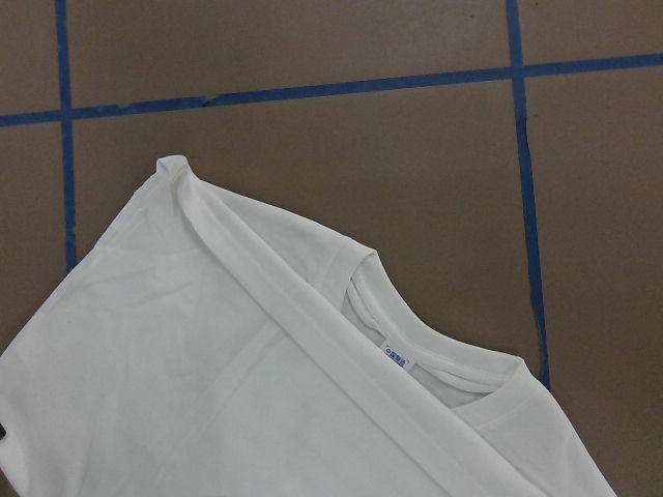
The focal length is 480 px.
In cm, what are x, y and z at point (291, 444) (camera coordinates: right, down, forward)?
(-3.4, 16.3, 39.4)

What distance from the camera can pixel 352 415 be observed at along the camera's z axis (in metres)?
0.39

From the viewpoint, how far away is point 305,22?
41.4cm

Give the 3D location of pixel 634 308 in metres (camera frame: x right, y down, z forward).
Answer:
(0.244, 0.049, 0.386)

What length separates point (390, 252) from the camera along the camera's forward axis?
1.316ft

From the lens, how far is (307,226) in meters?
0.40

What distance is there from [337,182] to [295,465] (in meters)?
0.24

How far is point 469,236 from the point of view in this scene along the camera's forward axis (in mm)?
397

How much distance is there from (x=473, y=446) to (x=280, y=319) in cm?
18.4

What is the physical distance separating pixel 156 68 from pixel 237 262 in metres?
0.18

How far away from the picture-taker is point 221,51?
0.41 meters

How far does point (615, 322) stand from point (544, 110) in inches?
7.21

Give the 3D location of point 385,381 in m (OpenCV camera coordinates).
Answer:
(0.043, 0.109, 0.387)

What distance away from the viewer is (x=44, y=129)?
421mm

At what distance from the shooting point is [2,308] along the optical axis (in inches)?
16.28

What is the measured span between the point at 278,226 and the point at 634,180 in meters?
0.30

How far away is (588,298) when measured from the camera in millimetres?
389

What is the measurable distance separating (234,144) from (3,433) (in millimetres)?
315
